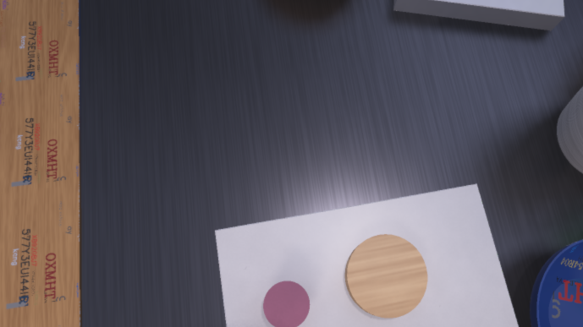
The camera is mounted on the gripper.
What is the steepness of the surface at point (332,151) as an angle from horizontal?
0 degrees.
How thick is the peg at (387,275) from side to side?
1.5 inches.
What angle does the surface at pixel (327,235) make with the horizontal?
0 degrees.
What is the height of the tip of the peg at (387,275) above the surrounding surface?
0.4 inches.
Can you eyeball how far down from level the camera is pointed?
74 degrees.
